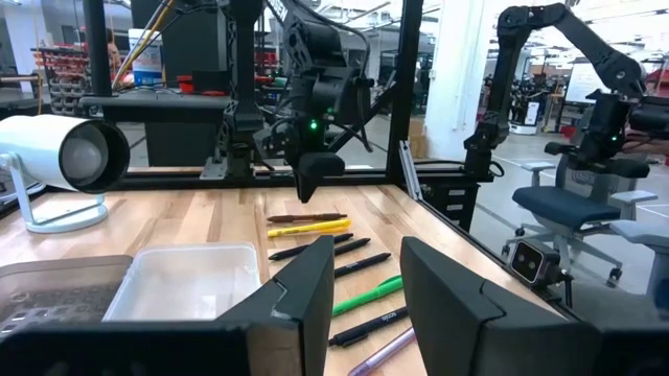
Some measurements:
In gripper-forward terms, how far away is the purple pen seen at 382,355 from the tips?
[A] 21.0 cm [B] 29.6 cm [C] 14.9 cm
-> [C]
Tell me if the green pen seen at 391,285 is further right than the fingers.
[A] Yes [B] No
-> [A]
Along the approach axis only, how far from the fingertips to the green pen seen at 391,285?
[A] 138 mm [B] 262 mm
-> [B]
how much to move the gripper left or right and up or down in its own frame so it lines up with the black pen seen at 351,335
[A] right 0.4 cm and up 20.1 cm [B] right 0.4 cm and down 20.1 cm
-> [B]
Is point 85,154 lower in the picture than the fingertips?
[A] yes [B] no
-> [B]
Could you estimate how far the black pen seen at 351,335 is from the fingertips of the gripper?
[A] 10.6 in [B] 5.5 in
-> [A]
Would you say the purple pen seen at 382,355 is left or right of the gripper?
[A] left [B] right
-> [B]
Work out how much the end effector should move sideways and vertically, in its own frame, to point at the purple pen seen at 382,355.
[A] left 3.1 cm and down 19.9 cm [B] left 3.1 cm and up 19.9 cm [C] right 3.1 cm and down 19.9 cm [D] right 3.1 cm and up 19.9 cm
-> [C]
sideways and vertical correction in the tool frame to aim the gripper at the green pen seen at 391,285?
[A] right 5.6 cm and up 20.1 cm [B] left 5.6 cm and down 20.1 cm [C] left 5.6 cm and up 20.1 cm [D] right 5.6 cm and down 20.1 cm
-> [D]
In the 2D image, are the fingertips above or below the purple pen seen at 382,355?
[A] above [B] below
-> [A]
